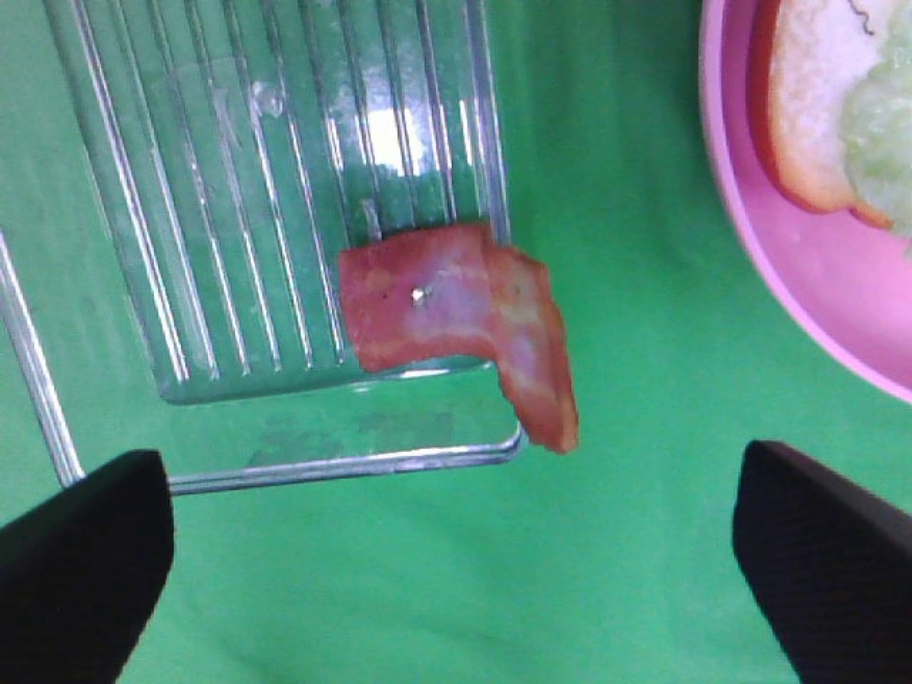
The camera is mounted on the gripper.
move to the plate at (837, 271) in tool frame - right 4 in, up 0 in and forward 4 in
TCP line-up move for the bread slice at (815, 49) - right 4 in and up 3 in
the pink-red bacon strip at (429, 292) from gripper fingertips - 4 in
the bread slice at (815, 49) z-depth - 7 in
